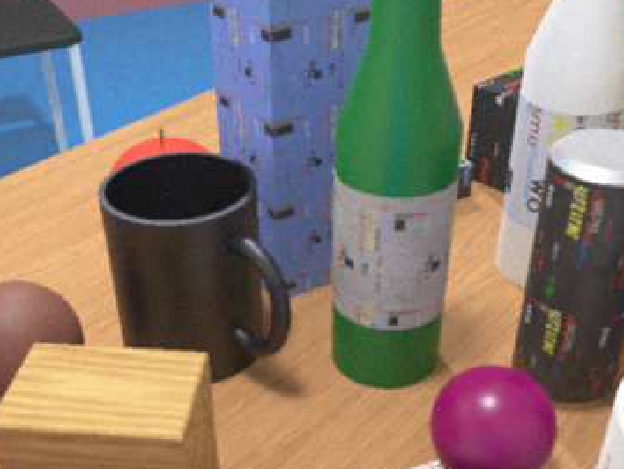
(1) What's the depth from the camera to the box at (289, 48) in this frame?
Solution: 443 millimetres
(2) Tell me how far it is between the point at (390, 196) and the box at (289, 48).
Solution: 106 millimetres
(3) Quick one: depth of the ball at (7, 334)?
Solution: 394 millimetres
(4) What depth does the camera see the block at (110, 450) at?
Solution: 316 millimetres
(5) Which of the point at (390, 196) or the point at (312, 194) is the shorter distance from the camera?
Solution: the point at (390, 196)
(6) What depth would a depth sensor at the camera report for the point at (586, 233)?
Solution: 382 millimetres
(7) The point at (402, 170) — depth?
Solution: 382 millimetres
